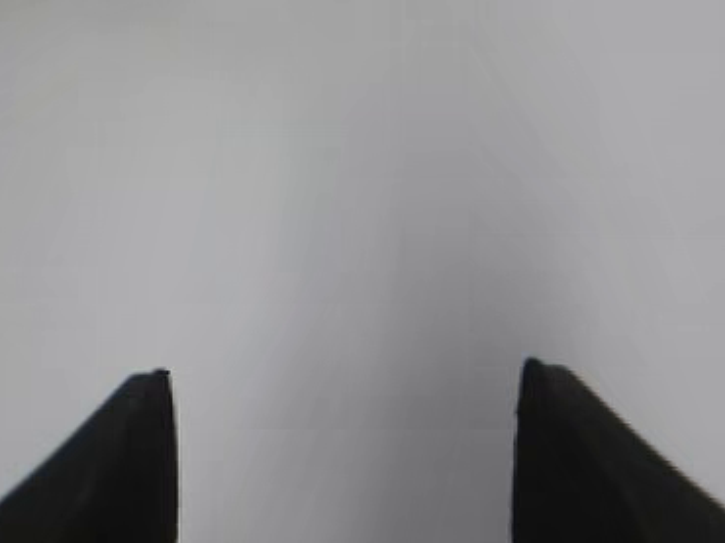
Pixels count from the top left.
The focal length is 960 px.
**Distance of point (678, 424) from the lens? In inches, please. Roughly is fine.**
13 in.

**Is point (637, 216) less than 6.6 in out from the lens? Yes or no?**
No.

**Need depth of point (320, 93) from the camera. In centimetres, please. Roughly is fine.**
36 cm.

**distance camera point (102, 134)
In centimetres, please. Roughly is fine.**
36 cm.

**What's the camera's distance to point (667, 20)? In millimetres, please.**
380 mm.

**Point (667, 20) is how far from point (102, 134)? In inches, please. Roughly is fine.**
9 in.

